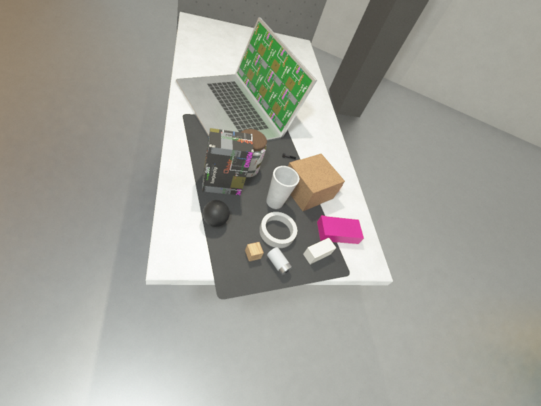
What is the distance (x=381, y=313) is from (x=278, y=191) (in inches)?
45.29

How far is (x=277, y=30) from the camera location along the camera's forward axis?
5.090 feet

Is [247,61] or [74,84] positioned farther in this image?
[74,84]

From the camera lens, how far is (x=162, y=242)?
0.762 meters

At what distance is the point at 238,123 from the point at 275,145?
143mm

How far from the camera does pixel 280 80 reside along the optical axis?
1059 mm

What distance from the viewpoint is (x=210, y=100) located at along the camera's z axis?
1.103m

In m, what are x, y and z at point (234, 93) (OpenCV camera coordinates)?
(-0.128, -0.395, 1.163)

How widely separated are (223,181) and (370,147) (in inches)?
74.97

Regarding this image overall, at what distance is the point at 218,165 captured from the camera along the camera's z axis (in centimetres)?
80.2

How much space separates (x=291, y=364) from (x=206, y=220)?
0.928 meters

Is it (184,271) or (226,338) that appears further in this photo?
(226,338)

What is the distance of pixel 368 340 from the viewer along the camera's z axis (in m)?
1.554

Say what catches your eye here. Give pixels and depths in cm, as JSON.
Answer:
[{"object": "box", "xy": [315, 181], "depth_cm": 89.2}, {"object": "laptop", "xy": [252, 89], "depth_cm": 116.9}, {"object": "block", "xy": [319, 250], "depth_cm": 82.0}]

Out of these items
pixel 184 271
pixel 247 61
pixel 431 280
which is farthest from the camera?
pixel 431 280

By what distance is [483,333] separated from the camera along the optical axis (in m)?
1.749

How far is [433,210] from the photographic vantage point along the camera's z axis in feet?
7.359

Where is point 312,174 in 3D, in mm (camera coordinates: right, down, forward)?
(118, -79, 906)
